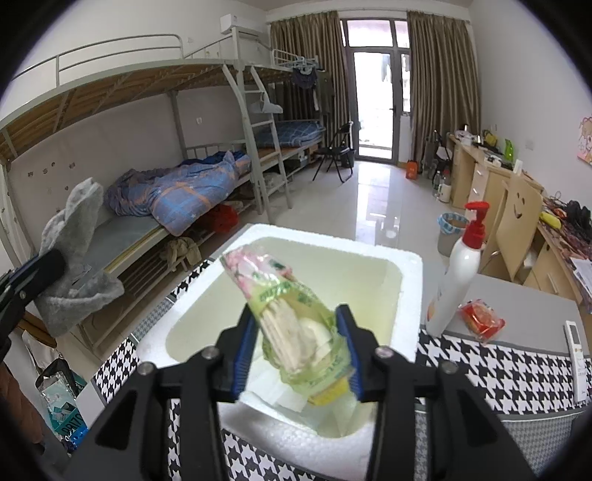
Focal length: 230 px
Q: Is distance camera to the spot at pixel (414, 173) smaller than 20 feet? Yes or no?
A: yes
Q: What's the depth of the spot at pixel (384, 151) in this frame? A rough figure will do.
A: about 11 feet
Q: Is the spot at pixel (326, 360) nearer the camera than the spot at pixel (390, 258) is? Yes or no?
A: yes
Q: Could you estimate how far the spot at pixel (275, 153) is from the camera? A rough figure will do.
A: about 6 feet
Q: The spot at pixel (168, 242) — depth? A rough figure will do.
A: about 5 feet
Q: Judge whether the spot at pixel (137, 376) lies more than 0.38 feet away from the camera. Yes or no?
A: no
